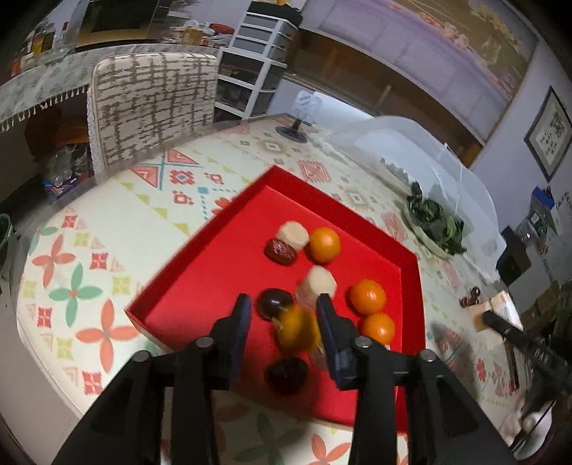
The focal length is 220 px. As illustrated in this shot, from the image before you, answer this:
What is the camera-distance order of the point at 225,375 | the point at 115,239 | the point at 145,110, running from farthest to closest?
the point at 145,110 > the point at 115,239 > the point at 225,375

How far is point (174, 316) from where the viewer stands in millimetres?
137

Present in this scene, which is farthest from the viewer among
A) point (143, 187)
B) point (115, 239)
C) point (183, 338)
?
point (143, 187)

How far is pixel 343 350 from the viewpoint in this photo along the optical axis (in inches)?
2.81

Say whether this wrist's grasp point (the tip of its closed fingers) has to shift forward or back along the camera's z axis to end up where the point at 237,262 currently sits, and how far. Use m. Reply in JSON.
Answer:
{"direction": "forward", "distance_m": 0.060}

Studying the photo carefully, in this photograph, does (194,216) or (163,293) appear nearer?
(163,293)

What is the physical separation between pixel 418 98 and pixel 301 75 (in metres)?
0.856

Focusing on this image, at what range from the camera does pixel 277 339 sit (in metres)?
0.158

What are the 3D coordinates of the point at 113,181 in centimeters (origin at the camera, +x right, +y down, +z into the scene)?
(-19.6, -7.0, 18.8)

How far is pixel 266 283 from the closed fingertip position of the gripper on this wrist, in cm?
6.0

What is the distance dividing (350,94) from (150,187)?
156.2 cm

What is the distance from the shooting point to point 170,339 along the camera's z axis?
0.126m

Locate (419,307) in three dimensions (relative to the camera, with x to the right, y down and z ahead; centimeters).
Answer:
(15.2, 7.3, 20.6)

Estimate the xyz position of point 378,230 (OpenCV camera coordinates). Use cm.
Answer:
(12.2, -1.6, 26.7)

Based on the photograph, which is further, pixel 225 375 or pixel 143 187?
pixel 143 187

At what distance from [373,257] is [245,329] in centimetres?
22.9

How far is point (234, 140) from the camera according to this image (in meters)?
0.350

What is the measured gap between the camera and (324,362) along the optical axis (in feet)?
0.470

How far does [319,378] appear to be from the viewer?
0.147m

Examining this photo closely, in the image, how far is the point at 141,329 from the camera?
10.8cm

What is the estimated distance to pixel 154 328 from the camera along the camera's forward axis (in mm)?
124

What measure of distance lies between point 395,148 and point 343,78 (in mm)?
1156

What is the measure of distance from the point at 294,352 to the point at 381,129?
0.555m

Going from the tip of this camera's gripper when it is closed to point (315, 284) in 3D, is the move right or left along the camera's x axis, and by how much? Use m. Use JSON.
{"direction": "right", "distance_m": 0.024}

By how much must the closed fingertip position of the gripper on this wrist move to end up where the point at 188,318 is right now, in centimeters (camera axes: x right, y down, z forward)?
(-6.9, 2.0, 1.0)

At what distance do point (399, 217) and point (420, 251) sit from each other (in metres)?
0.089

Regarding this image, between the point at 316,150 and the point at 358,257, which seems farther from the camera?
the point at 316,150
